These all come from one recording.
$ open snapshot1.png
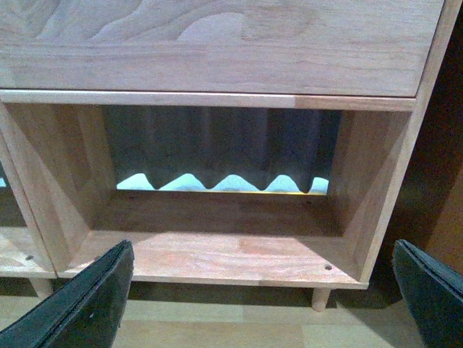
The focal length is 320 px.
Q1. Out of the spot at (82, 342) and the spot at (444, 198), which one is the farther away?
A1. The spot at (444, 198)

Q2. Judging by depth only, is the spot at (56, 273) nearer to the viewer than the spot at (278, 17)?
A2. Nope

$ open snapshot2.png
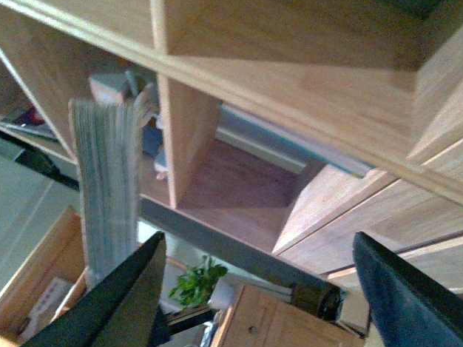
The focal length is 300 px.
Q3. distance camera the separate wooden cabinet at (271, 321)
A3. 1.493 meters

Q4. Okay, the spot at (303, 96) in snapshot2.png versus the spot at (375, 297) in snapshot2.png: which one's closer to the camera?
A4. The spot at (375, 297) in snapshot2.png

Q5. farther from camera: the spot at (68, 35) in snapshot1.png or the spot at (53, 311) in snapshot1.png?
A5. The spot at (68, 35) in snapshot1.png

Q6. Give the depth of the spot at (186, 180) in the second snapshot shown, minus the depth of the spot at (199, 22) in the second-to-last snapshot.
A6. 0.481 meters

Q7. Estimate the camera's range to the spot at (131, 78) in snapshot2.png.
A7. 0.591 meters

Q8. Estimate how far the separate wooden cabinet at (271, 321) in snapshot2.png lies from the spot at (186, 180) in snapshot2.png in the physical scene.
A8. 1.033 meters

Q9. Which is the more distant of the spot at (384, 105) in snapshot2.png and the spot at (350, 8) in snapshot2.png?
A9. The spot at (350, 8) in snapshot2.png

